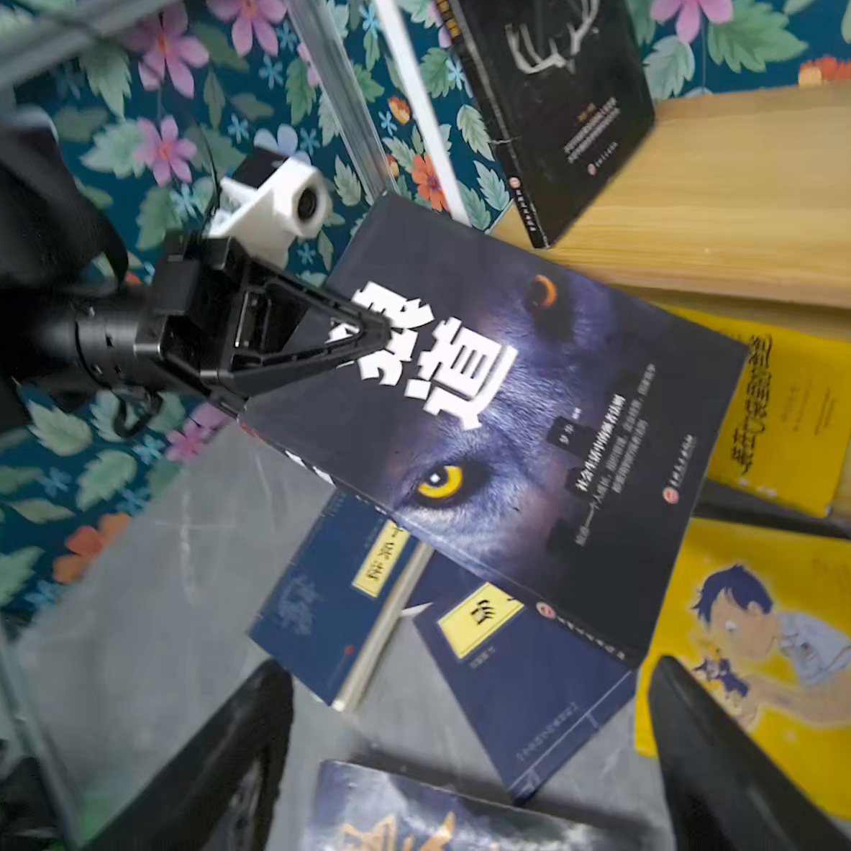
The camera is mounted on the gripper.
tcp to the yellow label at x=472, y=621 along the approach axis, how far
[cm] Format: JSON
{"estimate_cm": 20.1}
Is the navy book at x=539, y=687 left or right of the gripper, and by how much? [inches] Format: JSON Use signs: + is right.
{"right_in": 2.2}
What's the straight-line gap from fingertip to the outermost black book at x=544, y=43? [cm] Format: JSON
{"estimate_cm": 30.7}
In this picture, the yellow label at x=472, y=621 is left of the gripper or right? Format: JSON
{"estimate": "right"}
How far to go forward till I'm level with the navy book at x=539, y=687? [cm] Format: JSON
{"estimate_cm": 15.9}
